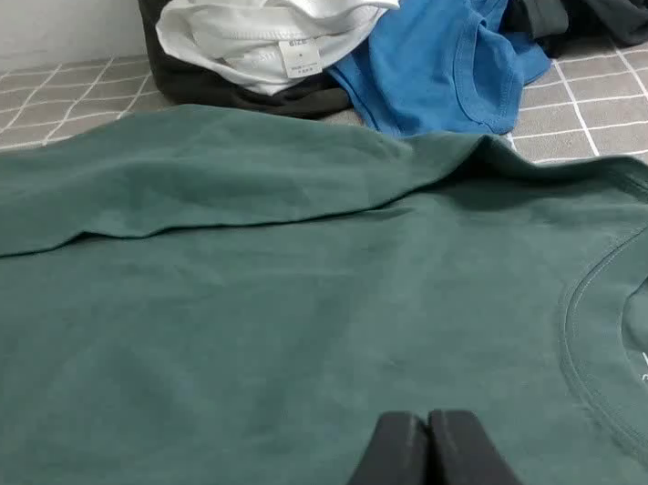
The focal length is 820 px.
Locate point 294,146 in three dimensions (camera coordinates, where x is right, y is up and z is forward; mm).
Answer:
(-18, 61, 530)

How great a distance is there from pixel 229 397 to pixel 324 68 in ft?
0.99

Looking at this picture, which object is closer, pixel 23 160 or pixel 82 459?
pixel 82 459

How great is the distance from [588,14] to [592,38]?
0.158 ft

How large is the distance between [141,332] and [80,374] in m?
0.04

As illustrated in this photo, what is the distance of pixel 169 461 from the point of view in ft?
1.10

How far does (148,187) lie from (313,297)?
0.16 m

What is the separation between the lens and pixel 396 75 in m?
0.58

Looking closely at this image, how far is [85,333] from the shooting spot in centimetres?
41.8

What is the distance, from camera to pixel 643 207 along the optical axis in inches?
16.14

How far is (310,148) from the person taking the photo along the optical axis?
525 millimetres

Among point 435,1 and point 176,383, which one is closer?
point 176,383

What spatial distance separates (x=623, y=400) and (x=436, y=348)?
84mm

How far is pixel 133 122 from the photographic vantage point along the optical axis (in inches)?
23.68

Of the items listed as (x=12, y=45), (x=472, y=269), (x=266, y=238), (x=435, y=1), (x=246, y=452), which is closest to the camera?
(x=246, y=452)

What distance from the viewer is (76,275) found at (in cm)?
46.7

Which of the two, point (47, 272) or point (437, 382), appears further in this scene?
point (47, 272)

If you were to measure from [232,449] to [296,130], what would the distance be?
0.26 meters

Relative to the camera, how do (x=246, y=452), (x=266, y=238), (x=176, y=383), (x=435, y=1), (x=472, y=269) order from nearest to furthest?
(x=246, y=452) < (x=176, y=383) < (x=472, y=269) < (x=266, y=238) < (x=435, y=1)

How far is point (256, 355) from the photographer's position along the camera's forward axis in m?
0.38

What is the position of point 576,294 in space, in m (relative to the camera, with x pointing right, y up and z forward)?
(0.116, -0.024, 0.372)

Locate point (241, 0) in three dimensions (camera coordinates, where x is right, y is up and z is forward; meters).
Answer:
(-0.057, 0.172, 0.599)

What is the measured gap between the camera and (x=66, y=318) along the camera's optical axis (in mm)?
432
